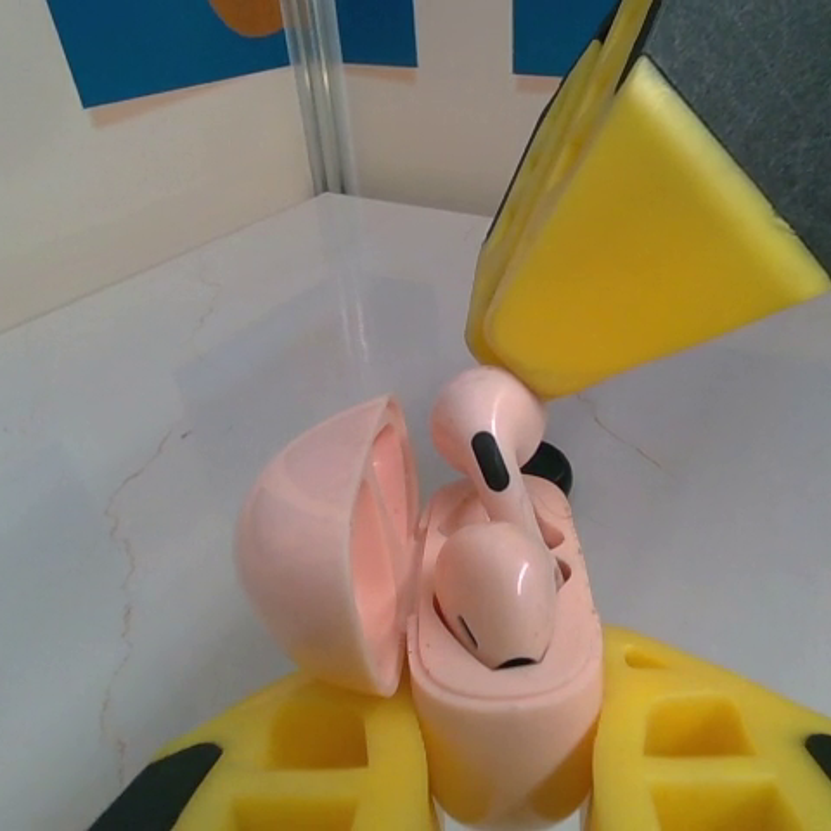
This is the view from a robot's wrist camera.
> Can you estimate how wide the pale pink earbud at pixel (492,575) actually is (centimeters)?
about 1.3 centimeters
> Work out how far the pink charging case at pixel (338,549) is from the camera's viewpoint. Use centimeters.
about 6.5 centimeters
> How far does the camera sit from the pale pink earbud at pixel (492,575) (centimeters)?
about 7.0 centimeters
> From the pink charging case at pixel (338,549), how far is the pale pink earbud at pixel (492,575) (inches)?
about 0.6 inches
